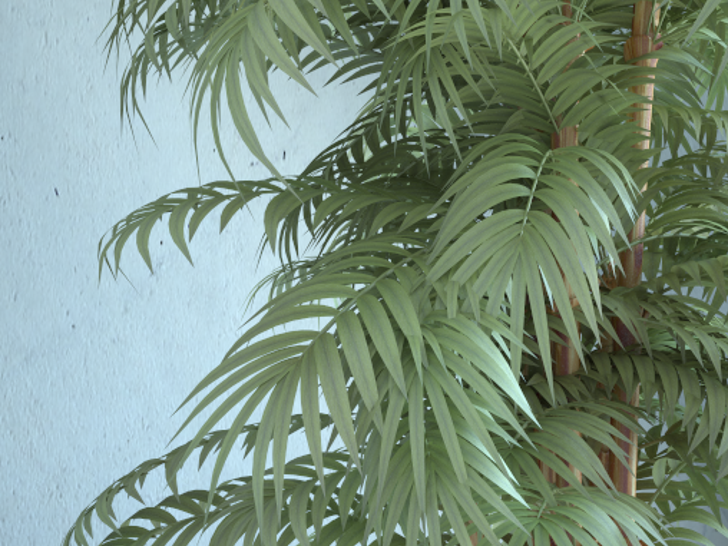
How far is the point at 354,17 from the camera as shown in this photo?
1.28 metres

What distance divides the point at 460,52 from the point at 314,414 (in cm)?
37

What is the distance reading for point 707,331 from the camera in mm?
1188

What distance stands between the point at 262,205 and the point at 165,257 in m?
0.22

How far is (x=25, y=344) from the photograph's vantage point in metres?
2.05

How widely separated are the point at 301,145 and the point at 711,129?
1095 mm

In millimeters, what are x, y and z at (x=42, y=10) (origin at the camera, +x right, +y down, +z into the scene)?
(-531, -433, 2053)

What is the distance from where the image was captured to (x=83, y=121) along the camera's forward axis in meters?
2.10

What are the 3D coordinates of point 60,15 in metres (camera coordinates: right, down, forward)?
(-0.50, -0.43, 2.07)

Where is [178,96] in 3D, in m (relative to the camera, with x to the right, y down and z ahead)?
(-0.33, -0.31, 2.21)

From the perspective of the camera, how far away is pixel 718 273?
1161 millimetres

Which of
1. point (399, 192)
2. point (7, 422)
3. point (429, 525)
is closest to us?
point (429, 525)

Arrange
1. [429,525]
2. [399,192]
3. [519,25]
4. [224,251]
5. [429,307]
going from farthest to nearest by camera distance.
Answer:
[224,251] → [399,192] → [519,25] → [429,307] → [429,525]

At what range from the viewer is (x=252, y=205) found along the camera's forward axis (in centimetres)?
231

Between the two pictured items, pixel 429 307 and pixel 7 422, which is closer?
pixel 429 307

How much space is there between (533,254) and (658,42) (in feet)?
1.24

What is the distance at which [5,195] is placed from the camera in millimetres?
2020

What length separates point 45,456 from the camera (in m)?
2.07

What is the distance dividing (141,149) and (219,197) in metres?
1.09

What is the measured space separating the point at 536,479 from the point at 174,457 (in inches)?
14.1

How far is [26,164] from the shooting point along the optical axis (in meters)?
2.04

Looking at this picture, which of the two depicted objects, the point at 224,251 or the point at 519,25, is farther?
the point at 224,251

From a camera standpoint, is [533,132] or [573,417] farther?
[533,132]
